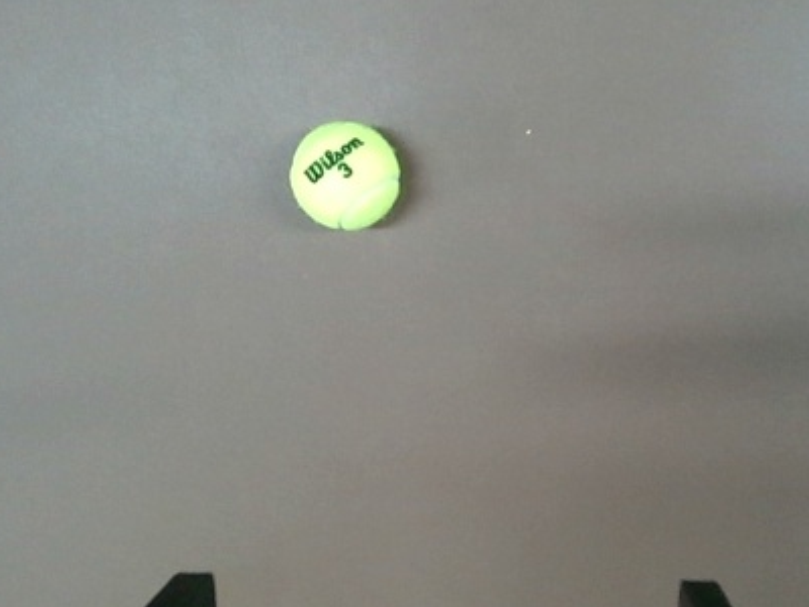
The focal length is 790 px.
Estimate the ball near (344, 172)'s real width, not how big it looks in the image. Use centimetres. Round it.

It's about 7 cm across.

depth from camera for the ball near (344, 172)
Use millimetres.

The camera is 474 mm from the ball near (344, 172).

